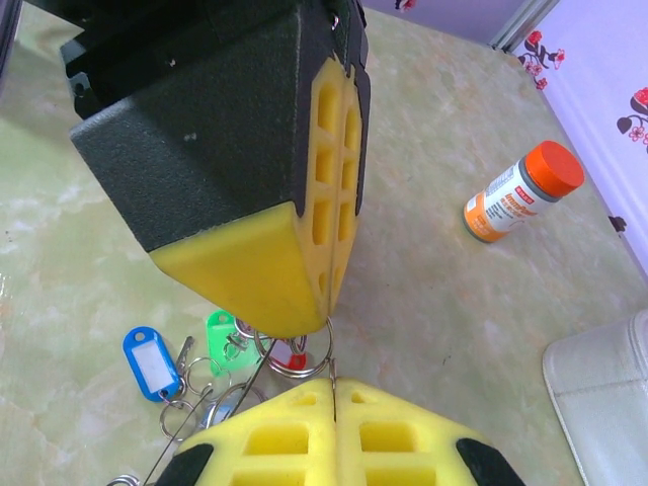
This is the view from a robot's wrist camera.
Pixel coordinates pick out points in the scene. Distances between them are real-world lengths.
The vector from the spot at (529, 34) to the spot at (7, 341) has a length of 87.4 cm.
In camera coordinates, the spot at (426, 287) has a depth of 36.3 cm.
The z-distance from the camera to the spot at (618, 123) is 58.3 cm.
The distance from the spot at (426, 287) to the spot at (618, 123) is 46.3 cm.
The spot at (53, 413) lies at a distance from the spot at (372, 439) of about 21.9 cm.
